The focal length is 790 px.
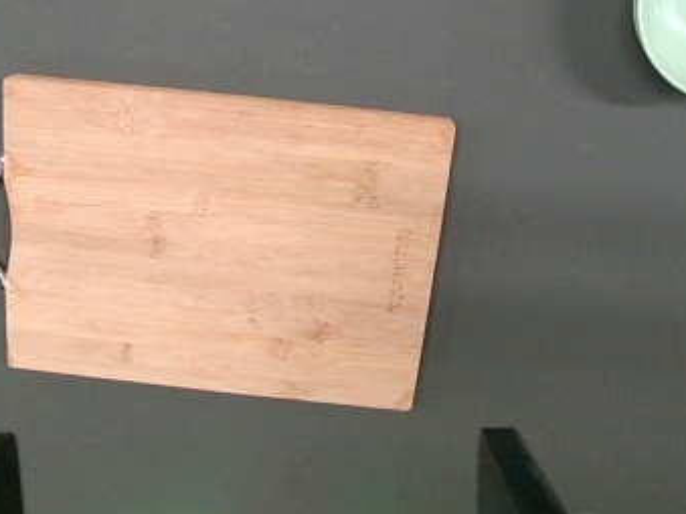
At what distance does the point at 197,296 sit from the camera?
608 mm

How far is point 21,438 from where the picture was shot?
0.666 m

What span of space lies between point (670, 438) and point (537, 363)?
132mm

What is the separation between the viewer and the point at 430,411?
65.6 cm

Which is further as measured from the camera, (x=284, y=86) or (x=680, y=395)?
(x=680, y=395)

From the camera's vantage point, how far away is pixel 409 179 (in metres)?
0.574

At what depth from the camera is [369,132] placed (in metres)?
0.562

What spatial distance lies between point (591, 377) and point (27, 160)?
47.0 cm

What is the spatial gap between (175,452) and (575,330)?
0.343 m

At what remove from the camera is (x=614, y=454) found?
67.2 cm

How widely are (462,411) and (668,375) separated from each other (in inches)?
6.51

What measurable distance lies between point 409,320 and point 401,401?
0.232ft

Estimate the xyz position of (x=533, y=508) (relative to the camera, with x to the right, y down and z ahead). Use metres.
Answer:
(0.029, 0.038, 0.124)

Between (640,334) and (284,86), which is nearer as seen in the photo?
(284,86)

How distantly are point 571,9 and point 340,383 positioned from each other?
1.084 ft

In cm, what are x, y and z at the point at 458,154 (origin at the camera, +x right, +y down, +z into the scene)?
(8.5, -7.6, 58.0)

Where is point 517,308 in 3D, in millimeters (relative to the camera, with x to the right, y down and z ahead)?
(134, 39, 624)

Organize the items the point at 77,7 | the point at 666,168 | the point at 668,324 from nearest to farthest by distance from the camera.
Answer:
the point at 77,7 < the point at 666,168 < the point at 668,324

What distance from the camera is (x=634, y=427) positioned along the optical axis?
0.663 metres

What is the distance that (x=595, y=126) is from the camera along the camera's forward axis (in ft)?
1.882

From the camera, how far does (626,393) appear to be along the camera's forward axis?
651mm

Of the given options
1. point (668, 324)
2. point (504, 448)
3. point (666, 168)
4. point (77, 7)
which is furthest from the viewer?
point (668, 324)

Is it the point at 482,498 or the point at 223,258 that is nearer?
the point at 482,498
